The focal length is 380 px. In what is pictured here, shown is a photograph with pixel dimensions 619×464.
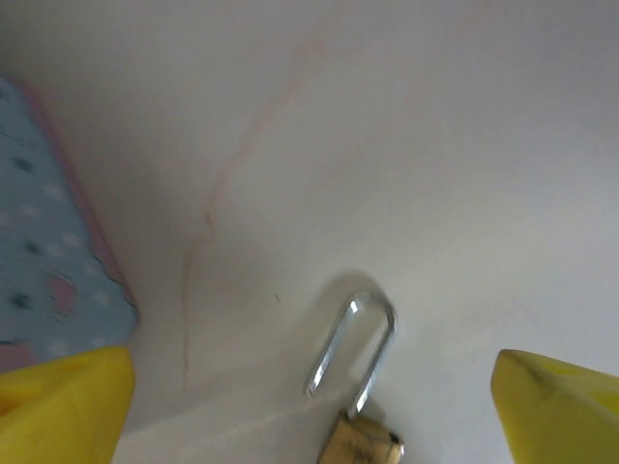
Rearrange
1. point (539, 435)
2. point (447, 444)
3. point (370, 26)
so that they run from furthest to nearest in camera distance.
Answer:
point (447, 444), point (370, 26), point (539, 435)

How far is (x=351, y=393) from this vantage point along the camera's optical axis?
17.0 cm

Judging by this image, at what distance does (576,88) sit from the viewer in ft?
0.473

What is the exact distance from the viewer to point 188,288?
0.558 feet

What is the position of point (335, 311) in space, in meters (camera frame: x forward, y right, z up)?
(0.166, 0.012, -0.035)

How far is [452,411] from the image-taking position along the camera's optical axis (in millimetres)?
167

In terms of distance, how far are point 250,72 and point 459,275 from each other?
12.1 centimetres

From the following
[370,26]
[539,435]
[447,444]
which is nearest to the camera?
[539,435]

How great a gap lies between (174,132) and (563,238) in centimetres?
16.6

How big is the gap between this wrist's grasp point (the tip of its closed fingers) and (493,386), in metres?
0.046

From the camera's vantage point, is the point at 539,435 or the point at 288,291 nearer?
the point at 539,435

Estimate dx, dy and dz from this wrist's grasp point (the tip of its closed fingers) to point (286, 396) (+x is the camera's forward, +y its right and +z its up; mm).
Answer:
(79, -11, -42)

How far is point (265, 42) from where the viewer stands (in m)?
0.152

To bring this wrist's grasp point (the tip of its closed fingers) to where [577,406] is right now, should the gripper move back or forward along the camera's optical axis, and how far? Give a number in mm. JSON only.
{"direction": "back", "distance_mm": 28}

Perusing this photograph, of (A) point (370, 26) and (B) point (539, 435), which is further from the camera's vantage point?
(A) point (370, 26)

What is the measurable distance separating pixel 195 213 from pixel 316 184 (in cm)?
5.4

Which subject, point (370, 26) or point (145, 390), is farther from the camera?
point (145, 390)

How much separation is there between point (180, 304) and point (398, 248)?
10.0 cm

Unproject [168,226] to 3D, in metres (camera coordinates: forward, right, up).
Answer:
(0.167, -0.061, 0.002)

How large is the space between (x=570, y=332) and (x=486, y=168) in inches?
3.05

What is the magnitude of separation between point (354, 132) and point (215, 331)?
106 millimetres

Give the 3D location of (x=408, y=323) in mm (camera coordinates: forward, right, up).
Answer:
(163, 43, -39)

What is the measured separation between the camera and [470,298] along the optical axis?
0.523ft

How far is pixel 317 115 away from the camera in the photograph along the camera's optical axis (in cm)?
15.4

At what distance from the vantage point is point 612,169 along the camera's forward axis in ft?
0.482

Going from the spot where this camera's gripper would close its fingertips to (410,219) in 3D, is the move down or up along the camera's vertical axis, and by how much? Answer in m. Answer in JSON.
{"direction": "up", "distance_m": 0.039}

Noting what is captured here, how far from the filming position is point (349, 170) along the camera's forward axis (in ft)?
0.513
